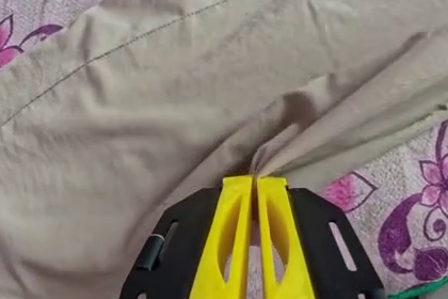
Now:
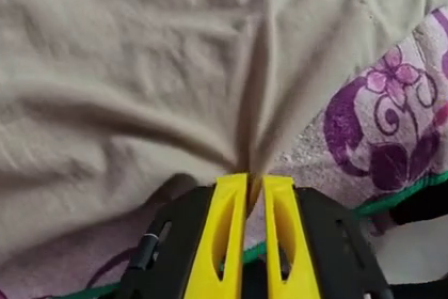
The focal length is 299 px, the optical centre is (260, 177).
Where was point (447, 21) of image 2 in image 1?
out of view
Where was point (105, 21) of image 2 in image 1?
[208, 155]
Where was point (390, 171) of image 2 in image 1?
[432, 267]
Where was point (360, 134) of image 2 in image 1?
[408, 242]
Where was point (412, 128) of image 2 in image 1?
out of view
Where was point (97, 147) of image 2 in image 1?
hidden
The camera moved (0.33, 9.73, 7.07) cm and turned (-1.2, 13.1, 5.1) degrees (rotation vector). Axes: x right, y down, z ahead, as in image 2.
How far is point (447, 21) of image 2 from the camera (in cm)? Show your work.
In image 1: out of view, so can't triangulate
Depth by eye ≈ 32.7 cm
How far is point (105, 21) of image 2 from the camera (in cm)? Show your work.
In image 1: (208, 155)
Lens distortion: too large to triangulate
Depth by eye ≈ 19.0 cm
